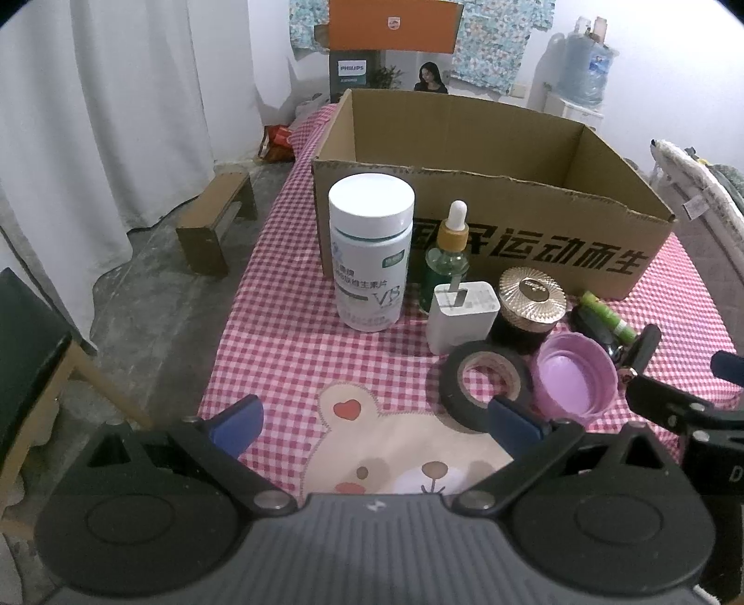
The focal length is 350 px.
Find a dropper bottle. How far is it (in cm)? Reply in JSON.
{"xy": [448, 263], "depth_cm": 23.2}
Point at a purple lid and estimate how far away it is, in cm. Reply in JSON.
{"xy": [574, 377], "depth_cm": 23.2}
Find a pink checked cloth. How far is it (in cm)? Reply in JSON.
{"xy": [285, 343], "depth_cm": 25.1}
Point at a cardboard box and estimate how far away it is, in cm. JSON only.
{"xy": [424, 26], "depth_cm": 83.8}
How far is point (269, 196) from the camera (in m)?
1.141
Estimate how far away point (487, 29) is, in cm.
120.6
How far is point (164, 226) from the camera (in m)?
1.059
